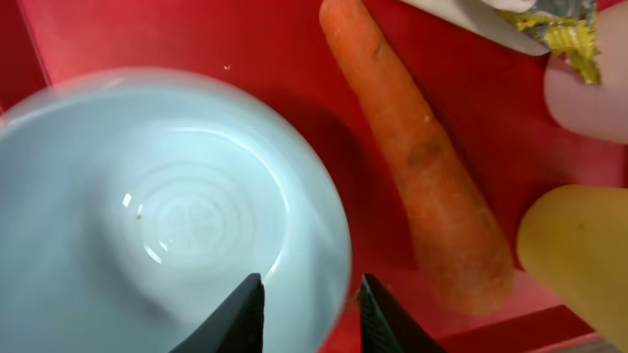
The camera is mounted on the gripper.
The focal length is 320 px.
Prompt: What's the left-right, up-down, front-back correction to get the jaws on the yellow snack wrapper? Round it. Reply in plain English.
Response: 8 cm to the right, 7 cm up and 5 cm forward to get there.

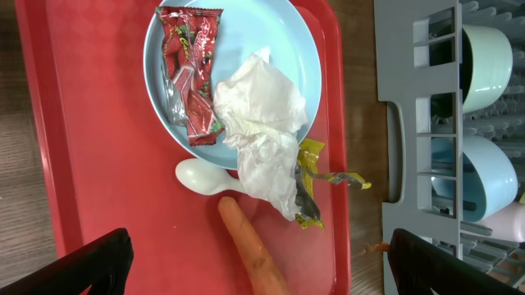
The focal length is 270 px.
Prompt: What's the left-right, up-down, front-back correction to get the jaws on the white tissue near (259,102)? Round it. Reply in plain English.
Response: 0 cm to the left, 1 cm up and 15 cm forward to get there.

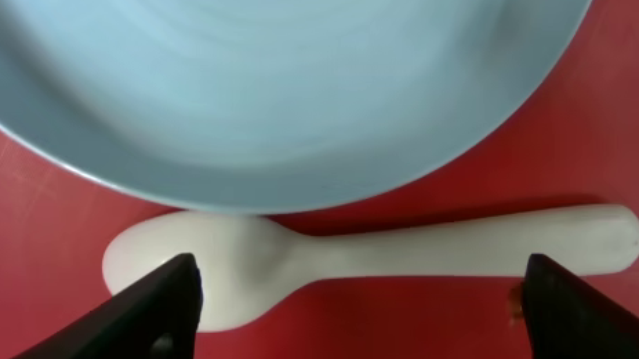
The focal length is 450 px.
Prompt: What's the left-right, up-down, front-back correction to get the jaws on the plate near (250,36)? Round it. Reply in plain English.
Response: 3 cm to the left, 4 cm up and 5 cm forward to get there.

